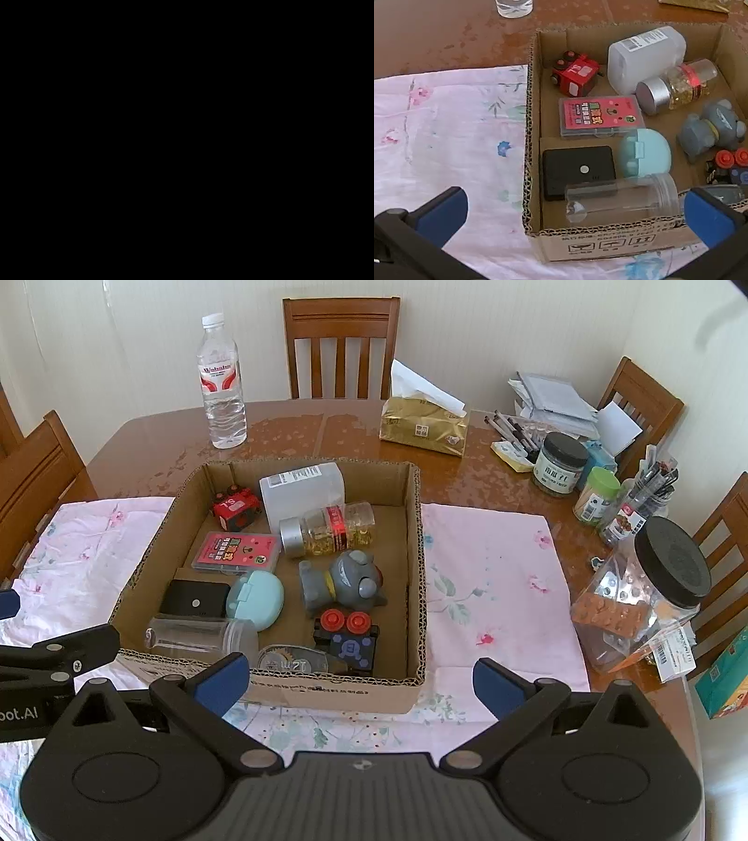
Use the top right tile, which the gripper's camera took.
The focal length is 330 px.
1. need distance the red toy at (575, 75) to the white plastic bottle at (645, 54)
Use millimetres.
80
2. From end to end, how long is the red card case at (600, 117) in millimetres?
86
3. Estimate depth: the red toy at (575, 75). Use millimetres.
368
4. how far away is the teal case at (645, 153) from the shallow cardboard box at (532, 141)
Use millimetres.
105
